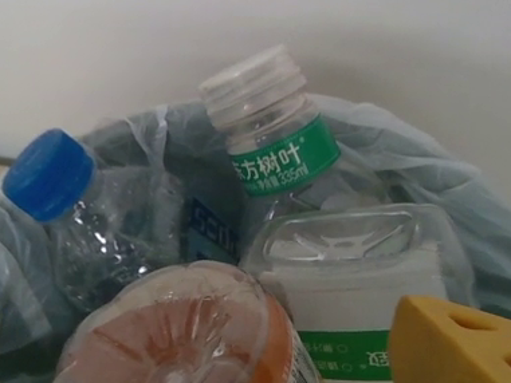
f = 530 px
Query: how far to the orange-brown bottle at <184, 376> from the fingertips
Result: 1.4 centimetres.
